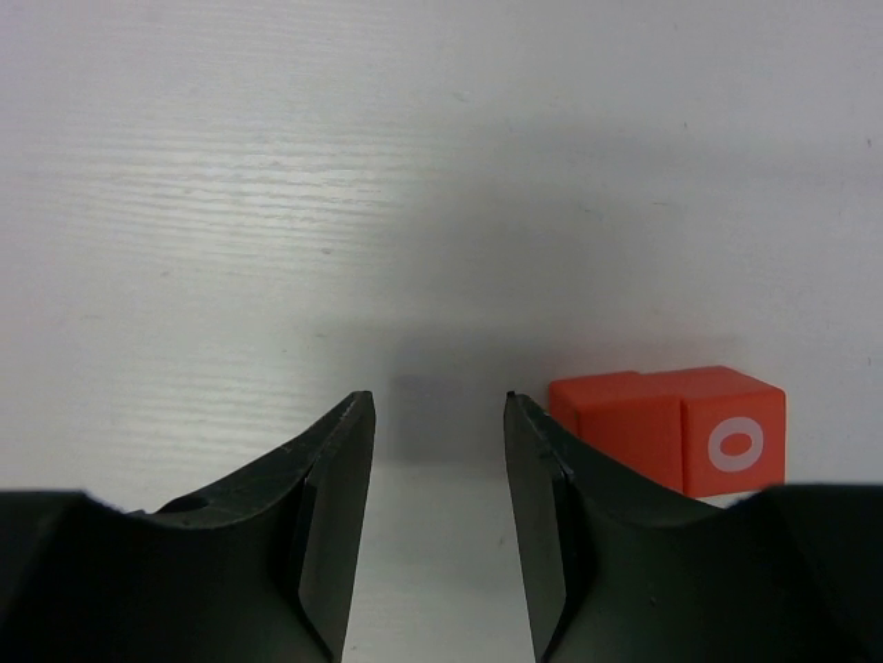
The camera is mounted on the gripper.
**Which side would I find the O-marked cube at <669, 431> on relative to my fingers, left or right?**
right

